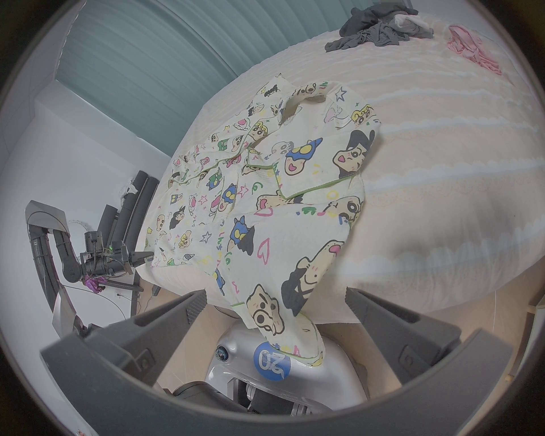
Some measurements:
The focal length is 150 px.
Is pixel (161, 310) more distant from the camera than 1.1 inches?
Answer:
yes
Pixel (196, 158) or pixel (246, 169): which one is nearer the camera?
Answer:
pixel (246, 169)
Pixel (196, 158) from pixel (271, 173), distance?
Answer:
~12.4 inches
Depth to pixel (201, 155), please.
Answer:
~14.5 inches
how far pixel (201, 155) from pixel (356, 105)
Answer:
~15.0 inches
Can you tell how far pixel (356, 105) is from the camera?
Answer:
~5.9 inches
